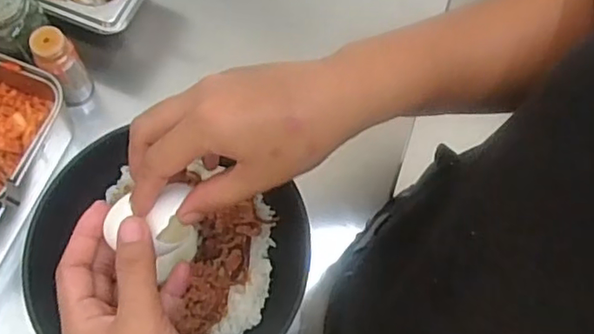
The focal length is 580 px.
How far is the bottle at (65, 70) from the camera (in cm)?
47.1
